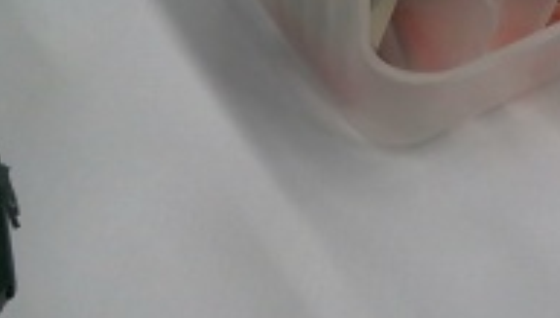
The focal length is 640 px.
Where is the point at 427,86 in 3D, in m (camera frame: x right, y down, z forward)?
(0.041, -0.021, 0.179)

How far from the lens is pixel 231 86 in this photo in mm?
235

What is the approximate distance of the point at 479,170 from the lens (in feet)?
0.716

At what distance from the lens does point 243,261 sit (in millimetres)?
201

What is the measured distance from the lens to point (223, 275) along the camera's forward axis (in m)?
0.198

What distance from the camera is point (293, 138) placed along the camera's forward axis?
22.4 cm

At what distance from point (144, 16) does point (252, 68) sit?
5.2 centimetres

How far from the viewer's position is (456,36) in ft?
0.648

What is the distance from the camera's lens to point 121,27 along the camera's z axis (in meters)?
0.249

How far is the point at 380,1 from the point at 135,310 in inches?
4.65

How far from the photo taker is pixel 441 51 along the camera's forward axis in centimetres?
20.8

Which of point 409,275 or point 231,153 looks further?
point 231,153

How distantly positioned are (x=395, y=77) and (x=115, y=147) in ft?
0.335

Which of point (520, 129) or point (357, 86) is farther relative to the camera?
point (520, 129)

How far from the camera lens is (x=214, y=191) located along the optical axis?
21.3 centimetres

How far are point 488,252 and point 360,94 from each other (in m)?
0.064

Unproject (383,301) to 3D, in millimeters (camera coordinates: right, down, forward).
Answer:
(31, 43, 194)

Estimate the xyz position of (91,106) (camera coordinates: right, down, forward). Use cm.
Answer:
(-6.9, -1.9, 23.0)

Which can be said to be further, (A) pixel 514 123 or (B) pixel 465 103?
(A) pixel 514 123

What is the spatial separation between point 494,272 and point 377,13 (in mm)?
88

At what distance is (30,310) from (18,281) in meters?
0.011
